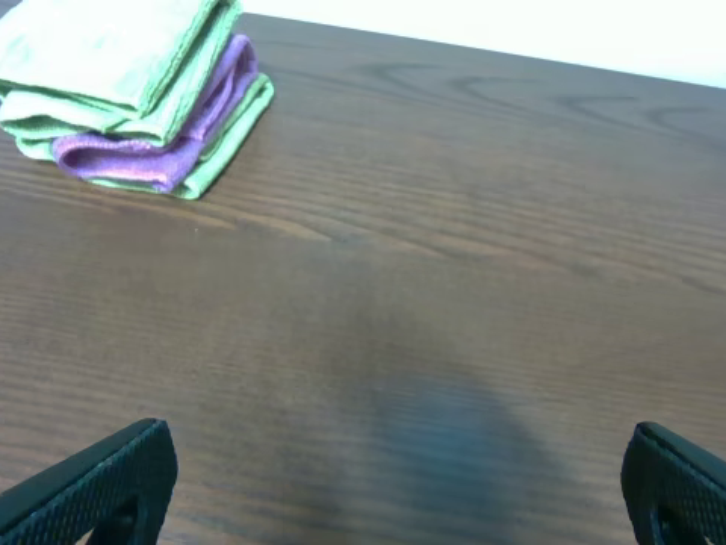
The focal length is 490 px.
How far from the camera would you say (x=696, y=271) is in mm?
329

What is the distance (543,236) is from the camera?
0.340m

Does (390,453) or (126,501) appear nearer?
(126,501)

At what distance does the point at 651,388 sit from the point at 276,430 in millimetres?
203

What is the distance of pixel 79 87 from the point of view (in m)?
0.284

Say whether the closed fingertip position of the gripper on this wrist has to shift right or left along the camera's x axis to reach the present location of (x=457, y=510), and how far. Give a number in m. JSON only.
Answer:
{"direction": "right", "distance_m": 0.036}

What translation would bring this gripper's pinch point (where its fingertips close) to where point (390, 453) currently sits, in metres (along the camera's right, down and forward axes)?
(0.008, 0.050, 0.132)

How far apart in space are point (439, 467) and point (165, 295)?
0.173 metres

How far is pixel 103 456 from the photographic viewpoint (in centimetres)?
7.8

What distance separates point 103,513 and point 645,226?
387 millimetres

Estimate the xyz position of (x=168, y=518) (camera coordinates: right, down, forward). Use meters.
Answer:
(-0.078, 0.100, 0.203)

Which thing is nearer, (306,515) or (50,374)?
(306,515)

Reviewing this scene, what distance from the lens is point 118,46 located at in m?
0.306

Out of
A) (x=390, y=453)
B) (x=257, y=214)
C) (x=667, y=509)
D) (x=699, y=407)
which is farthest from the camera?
(x=257, y=214)

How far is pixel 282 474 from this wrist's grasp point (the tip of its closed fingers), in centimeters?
14.0

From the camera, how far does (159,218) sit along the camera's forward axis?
1.053ft

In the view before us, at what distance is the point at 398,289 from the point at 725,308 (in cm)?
21.9

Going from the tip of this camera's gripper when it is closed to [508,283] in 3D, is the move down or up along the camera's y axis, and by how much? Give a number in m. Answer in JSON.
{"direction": "up", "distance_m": 0.027}

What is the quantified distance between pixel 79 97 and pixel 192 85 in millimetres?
65

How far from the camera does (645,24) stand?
53.5cm

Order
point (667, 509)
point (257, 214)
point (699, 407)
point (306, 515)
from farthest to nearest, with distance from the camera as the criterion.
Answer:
point (257, 214) > point (699, 407) > point (306, 515) > point (667, 509)

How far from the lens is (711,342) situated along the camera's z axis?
28.6 centimetres

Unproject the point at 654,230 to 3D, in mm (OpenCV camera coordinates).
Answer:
(220, -32, 356)

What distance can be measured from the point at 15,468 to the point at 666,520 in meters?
0.240

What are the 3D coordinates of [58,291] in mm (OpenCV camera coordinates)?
(-165, 10, 276)

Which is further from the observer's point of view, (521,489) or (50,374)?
(50,374)

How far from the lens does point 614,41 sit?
55.2 cm
